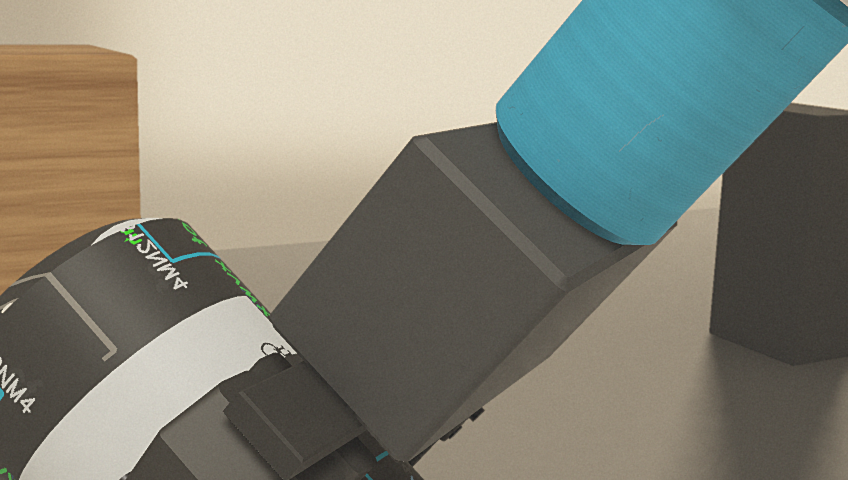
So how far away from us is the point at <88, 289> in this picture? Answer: 9.9 in
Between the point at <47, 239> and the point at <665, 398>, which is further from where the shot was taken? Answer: The point at <665, 398>
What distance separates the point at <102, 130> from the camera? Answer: 45.4 in
